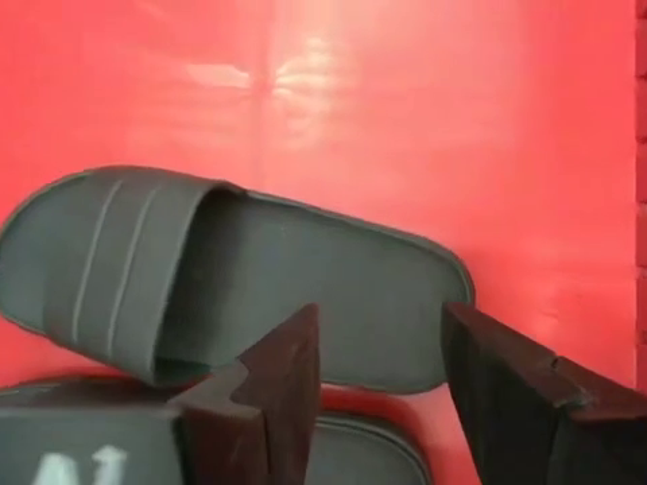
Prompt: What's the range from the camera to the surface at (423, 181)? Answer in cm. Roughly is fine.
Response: About 23cm

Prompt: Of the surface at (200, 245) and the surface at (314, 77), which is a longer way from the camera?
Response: The surface at (314, 77)

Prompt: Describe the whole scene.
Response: Two dark grey slide sandals lie on a shiny red surface, one fully in the open and the other partly hidden along the bottom edge. Dark gripper fingers reach in from the bottom of the view. A strip of red ridges runs down the right edge.

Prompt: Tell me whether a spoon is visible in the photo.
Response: No, there isn't one.

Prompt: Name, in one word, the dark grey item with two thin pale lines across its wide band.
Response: Sandal

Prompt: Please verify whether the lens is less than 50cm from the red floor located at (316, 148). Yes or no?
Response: Yes

